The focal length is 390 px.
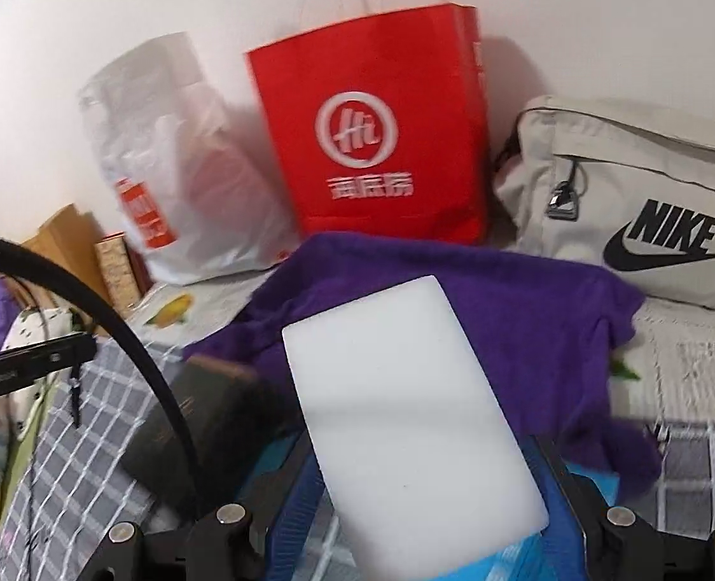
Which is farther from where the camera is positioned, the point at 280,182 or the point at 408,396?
the point at 280,182

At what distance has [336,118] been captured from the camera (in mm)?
381

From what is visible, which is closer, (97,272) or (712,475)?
(712,475)

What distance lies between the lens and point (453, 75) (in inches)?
12.23

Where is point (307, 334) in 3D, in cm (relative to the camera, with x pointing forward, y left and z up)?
(11.9, 1.5, -1.3)

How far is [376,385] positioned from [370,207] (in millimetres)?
351

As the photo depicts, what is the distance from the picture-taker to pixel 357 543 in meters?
0.08

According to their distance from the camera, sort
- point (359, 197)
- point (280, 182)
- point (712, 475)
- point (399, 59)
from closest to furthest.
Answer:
point (712, 475)
point (399, 59)
point (359, 197)
point (280, 182)

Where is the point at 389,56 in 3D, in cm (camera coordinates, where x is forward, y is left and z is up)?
(31.9, -2.0, 22.0)

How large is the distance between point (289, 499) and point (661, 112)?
0.43 meters

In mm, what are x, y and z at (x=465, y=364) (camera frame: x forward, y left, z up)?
(106, -30, -21)

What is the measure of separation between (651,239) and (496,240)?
19.5 cm

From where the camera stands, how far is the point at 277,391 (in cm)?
28.9

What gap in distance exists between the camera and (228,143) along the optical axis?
45.6 centimetres

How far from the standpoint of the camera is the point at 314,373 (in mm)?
111

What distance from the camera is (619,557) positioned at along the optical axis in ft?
0.16

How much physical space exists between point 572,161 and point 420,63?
6.66 inches

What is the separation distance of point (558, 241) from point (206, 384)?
0.33 m

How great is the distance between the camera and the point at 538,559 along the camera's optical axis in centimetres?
13.1

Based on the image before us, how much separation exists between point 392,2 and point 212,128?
26.4cm

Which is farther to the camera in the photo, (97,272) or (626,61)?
(97,272)

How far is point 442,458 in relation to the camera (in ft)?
0.29

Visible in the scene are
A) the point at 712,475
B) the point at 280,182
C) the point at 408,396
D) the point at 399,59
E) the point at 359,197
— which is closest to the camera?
the point at 408,396
